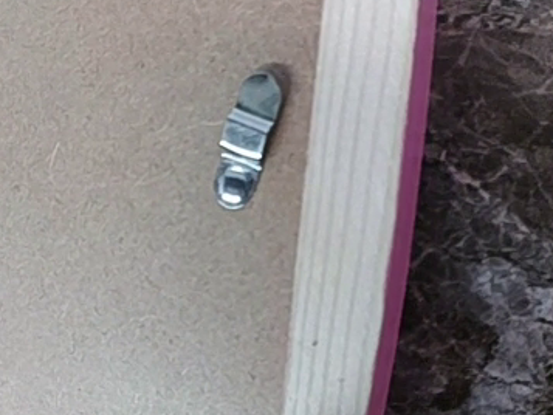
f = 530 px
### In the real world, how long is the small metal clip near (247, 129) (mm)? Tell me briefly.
Roughly 26 mm at its longest.

